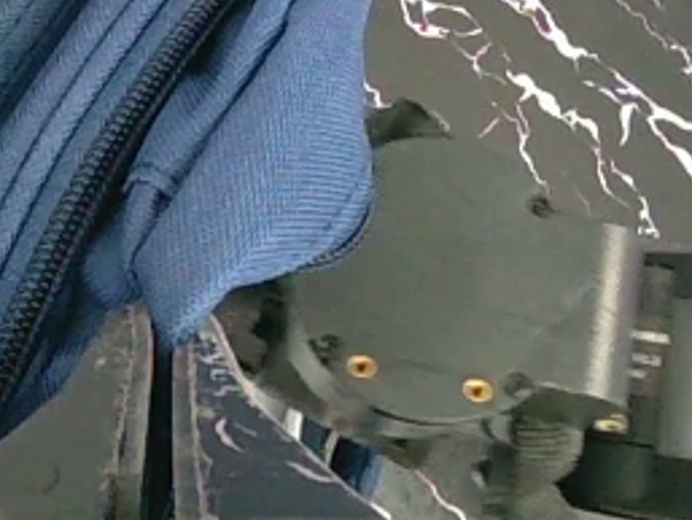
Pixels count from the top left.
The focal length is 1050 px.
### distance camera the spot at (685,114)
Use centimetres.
57.9cm

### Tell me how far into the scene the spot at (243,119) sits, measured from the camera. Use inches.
6.0in

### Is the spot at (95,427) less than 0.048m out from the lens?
no

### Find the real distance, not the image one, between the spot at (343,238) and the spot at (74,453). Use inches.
3.2in

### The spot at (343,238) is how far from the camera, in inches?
6.5in

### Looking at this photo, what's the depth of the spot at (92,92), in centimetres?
14.7cm

